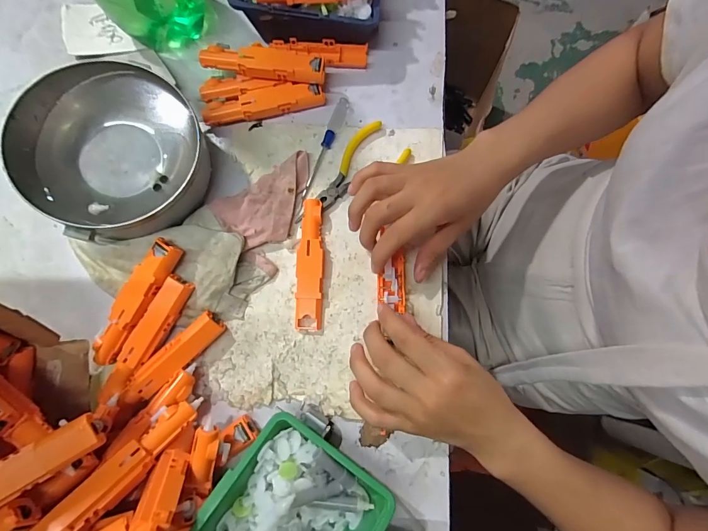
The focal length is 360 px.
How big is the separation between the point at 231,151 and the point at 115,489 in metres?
0.295

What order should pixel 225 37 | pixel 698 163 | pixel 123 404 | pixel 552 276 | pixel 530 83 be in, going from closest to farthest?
pixel 698 163
pixel 123 404
pixel 552 276
pixel 225 37
pixel 530 83

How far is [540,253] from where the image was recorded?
37.0cm

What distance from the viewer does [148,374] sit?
0.297 m

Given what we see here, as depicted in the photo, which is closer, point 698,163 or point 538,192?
point 698,163

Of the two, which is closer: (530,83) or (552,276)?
(552,276)

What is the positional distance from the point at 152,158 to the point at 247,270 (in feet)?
0.429

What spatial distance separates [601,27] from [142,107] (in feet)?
4.489

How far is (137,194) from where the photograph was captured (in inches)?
12.57

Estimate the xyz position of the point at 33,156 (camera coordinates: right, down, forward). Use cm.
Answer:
(-26.2, -8.9, 29.7)

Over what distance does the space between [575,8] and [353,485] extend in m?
1.465

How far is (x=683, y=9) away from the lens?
0.261 meters

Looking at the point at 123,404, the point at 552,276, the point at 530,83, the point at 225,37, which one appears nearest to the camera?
the point at 123,404

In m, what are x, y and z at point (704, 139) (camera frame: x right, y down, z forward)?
(0.206, -0.074, 0.213)

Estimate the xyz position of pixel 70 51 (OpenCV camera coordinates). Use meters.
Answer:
(-0.291, -0.219, 0.371)

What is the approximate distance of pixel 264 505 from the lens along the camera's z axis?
0.873ft

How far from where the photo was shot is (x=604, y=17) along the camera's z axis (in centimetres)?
110.8

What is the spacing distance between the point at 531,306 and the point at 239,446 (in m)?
0.310

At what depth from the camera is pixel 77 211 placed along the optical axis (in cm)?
29.9

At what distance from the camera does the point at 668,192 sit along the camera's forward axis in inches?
9.05

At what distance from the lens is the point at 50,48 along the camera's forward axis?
376mm

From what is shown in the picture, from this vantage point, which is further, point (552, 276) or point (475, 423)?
point (552, 276)

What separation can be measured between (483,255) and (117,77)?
1.395 feet
